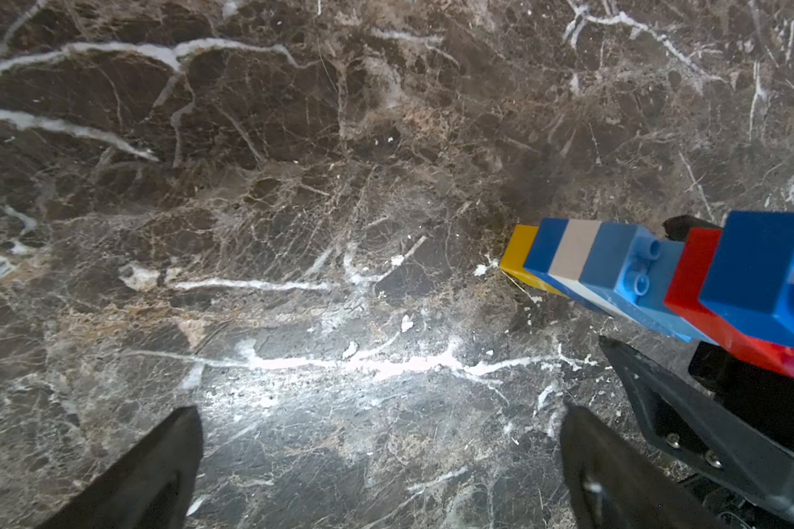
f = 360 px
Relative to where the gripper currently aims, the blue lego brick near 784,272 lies 11.8 cm to the right and 2.9 cm up.
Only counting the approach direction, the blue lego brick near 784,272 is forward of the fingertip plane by 2.6 cm.
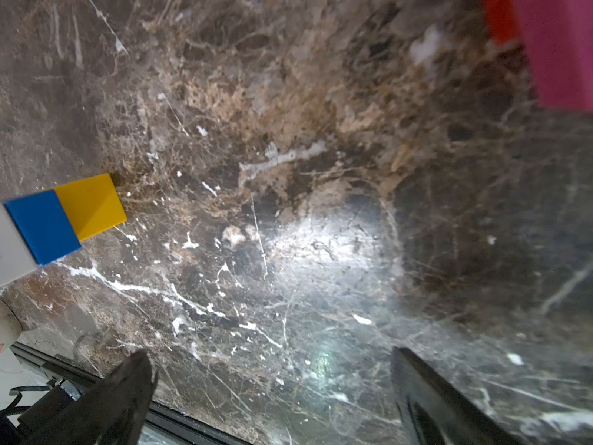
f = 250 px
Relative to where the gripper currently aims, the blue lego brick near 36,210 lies 11.5 cm to the left and 3.8 cm up.
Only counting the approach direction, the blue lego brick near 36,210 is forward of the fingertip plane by 4.7 cm.
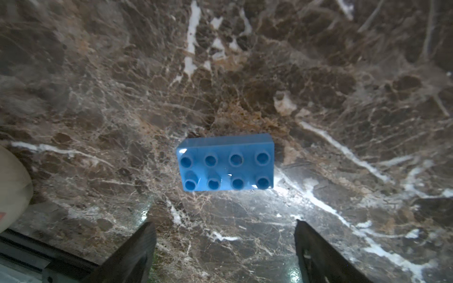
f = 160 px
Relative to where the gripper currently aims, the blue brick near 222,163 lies 0.2 cm to the left and 2.8 cm up.
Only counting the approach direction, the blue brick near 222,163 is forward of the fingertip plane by 2.6 cm.
